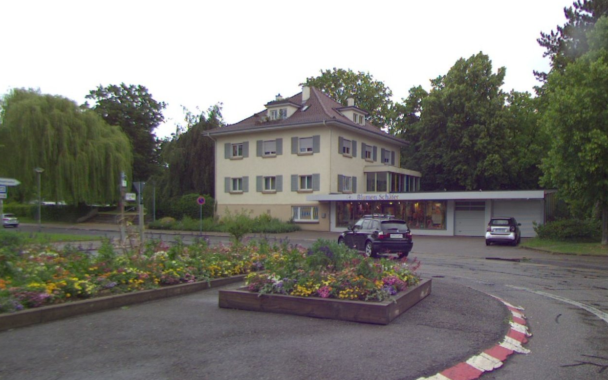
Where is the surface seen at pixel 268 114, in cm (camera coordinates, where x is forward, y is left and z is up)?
(4682, 319, 679)

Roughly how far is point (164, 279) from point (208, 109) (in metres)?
47.3

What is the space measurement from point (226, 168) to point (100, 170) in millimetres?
21501

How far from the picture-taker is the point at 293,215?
4313 centimetres

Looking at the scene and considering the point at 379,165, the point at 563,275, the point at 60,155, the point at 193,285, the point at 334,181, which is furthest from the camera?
the point at 60,155

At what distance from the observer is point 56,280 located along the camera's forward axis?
667 cm

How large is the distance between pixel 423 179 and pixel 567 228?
91.2 feet

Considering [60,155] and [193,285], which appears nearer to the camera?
[193,285]

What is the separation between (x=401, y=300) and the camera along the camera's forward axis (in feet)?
21.7

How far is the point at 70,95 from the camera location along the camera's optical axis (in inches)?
2513

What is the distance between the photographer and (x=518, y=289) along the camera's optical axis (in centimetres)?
963

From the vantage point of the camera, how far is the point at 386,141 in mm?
49962

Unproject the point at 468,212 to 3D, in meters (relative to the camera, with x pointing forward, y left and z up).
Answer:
(33.90, -12.04, -1.51)

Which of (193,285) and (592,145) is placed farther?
(592,145)

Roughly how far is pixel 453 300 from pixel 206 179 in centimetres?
4557

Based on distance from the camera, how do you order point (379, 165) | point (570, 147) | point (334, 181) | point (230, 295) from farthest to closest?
point (379, 165), point (334, 181), point (570, 147), point (230, 295)

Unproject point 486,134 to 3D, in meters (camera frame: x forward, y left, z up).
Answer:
(46.37, -18.17, 5.36)

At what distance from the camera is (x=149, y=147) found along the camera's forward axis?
7990 cm

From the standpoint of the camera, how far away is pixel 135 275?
305 inches

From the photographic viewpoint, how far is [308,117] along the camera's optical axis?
4118 cm

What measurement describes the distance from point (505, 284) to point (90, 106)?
73424mm

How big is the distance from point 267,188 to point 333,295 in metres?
38.7

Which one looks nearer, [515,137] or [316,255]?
[316,255]
